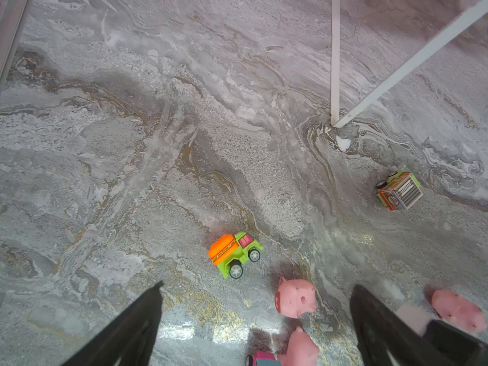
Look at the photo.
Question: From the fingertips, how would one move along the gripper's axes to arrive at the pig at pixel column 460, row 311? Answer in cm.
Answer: Right: 23.1 centimetres, down: 14.1 centimetres and forward: 8.1 centimetres.

